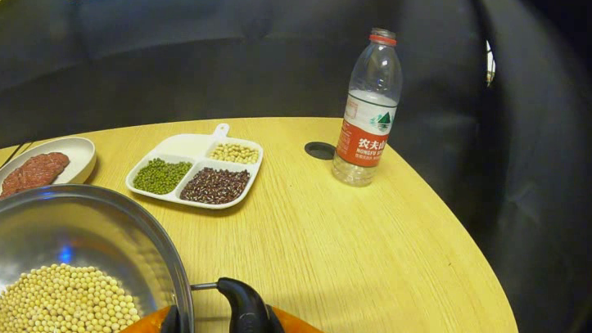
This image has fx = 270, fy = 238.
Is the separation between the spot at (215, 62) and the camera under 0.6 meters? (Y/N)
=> Y.
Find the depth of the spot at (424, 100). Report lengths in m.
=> 0.613 meters.
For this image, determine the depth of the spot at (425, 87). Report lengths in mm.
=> 592 millimeters.
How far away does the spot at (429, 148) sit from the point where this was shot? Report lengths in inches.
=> 27.7 inches.
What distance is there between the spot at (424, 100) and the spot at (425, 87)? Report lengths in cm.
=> 3.9 centimeters.
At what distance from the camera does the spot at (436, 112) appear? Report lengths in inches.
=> 25.1 inches.
